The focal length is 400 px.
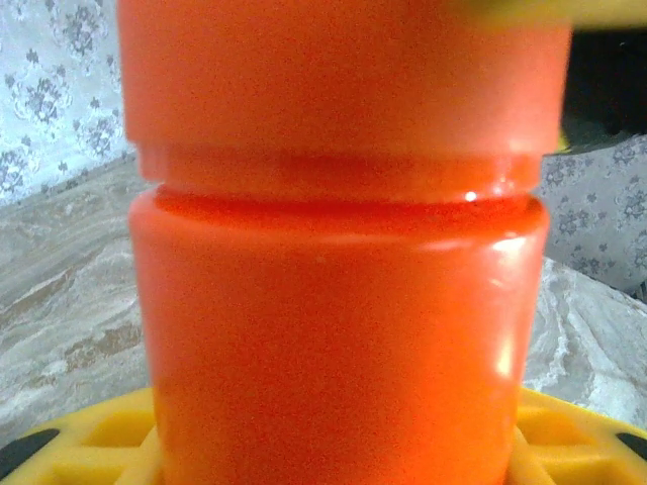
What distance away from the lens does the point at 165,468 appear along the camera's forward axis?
0.06 m

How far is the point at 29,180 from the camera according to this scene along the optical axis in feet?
1.49

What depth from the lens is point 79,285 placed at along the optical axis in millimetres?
382

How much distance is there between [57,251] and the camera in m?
0.41

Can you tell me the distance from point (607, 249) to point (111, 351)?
2.239ft

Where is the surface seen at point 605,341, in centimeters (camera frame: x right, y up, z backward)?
(33.7, -11.9, -47.8)

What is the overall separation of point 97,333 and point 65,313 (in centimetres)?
3.9

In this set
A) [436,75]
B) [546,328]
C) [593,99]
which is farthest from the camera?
[546,328]

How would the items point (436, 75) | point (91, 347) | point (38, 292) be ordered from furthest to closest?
1. point (38, 292)
2. point (91, 347)
3. point (436, 75)

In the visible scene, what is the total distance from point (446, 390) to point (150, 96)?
0.167 feet

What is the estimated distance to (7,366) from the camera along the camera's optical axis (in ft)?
1.03

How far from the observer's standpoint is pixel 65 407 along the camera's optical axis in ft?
0.98

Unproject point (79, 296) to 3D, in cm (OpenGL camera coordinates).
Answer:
(-23.6, -5.1, -37.3)

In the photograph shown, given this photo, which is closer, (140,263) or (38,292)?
(140,263)

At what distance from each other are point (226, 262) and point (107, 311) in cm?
38.2

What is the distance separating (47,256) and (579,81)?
18.29 inches

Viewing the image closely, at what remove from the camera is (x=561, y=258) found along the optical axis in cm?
65.0

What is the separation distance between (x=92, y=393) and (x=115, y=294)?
0.10 meters

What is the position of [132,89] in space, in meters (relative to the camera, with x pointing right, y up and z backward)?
(-0.024, 0.019, -0.049)

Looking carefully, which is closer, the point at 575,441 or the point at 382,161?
the point at 382,161

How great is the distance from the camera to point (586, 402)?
40.5 cm

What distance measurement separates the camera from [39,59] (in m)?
0.41

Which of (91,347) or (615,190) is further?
(615,190)
